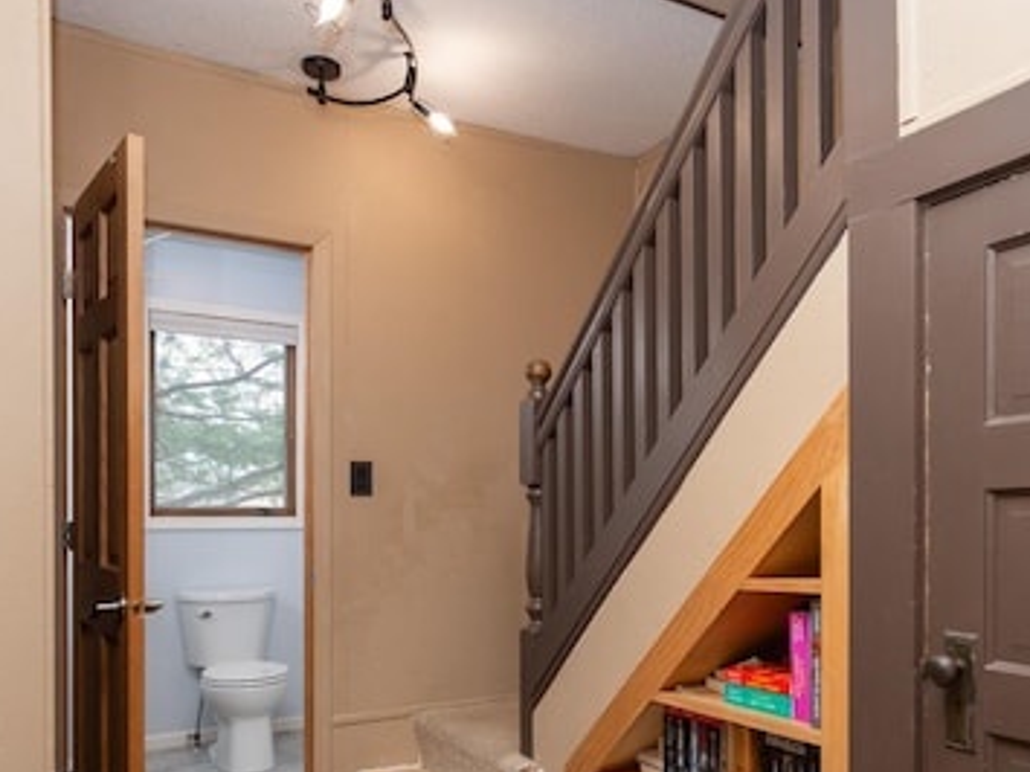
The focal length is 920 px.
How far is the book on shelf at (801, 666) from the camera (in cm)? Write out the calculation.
Edge pixels: (804, 608), (804, 723)
Physical size ≈ 23.9 cm
Apparent size = 723 - 608 = 115 px
Distance = focal length × physical size / apparent size = 920 × 23.9 / 115 = 191.2 cm
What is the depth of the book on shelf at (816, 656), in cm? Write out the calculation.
Edge pixels: (816, 601), (815, 727)
Physical size ≈ 25.6 cm
Apparent size = √((816 - 815)² + (727 - 601)²) = 126 px
Distance = focal length × physical size / apparent size = 920 × 25.6 / 126 = 186.9 cm
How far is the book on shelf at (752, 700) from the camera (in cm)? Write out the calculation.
Edge pixels: (720, 692), (792, 707)
Physical size ≈ 15.9 cm
Apparent size = √((792 - 720)² + (707 - 692)²) = 74 px
Distance = focal length × physical size / apparent size = 920 × 15.9 / 74 = 197.7 cm
